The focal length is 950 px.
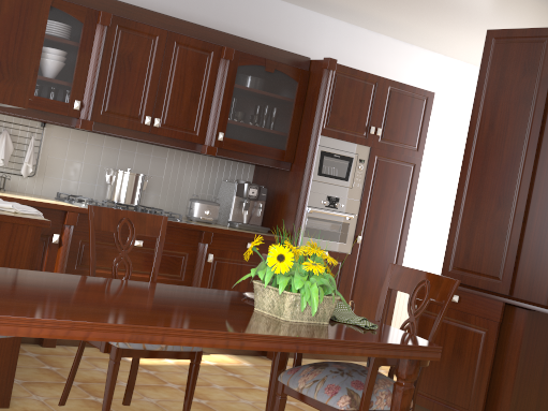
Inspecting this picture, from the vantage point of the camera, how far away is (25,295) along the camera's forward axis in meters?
2.32

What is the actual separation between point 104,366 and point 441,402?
5.97 feet

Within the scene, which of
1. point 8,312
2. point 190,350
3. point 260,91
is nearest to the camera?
point 8,312

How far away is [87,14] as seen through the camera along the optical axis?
5475 mm

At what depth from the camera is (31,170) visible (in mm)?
5806

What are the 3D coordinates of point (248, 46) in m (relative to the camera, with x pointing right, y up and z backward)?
(-0.16, 1.02, -6.12)

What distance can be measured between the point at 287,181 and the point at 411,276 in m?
3.23

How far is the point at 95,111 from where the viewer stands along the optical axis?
5.57 meters

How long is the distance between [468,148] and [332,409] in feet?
8.69

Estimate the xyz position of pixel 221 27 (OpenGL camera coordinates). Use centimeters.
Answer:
(-36, 122, -651)

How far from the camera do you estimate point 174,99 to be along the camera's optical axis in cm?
585

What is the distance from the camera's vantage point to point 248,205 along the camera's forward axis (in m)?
6.30

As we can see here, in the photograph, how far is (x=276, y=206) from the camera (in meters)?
6.51

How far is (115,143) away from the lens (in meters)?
6.17

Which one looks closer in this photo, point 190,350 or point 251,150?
point 190,350

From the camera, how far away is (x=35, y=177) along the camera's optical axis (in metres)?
5.90

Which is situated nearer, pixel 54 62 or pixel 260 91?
pixel 54 62

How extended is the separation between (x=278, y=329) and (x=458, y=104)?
5690mm

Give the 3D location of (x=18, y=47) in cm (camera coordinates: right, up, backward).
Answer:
(-104, 64, -391)

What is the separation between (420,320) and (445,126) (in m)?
3.07

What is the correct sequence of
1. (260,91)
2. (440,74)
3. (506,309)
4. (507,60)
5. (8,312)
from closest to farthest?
1. (8,312)
2. (506,309)
3. (507,60)
4. (260,91)
5. (440,74)

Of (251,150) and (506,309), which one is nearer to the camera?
(506,309)

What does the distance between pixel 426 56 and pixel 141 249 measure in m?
3.12
